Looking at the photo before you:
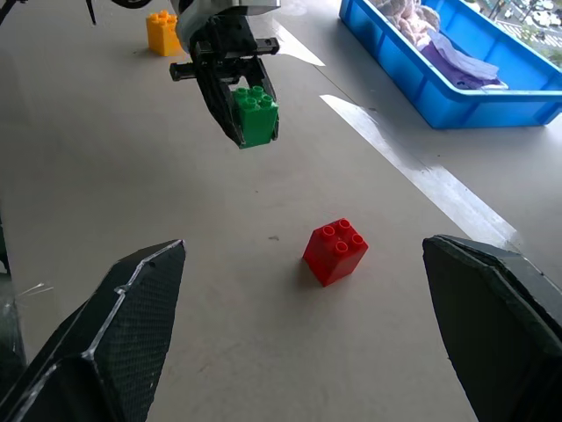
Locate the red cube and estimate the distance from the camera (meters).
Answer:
(335,251), 0.229 meters

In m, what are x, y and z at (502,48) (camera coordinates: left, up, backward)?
(-0.346, 0.253, -0.524)

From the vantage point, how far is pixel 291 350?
0.218 m

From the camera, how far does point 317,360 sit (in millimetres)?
217

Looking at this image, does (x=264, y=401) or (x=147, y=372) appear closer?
(x=147, y=372)

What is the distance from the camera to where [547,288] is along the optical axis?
64mm

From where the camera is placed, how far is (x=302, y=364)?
0.701 feet

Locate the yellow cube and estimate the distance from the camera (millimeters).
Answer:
(162, 33), 389 millimeters

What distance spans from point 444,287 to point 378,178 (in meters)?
0.267

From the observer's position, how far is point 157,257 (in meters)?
0.083

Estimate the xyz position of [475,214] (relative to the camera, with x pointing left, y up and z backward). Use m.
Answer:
(-0.191, 0.000, -0.331)

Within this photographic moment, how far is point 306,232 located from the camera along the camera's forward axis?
28.1 centimetres

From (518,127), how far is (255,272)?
43.7 centimetres

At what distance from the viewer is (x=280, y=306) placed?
0.775 ft

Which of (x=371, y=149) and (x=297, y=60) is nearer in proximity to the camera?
(x=371, y=149)

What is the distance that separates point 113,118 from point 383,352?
309 millimetres

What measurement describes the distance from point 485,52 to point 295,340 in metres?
0.567

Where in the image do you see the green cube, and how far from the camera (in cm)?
[255,117], 25.0 cm

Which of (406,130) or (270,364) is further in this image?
(406,130)

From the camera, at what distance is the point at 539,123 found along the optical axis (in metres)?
0.475
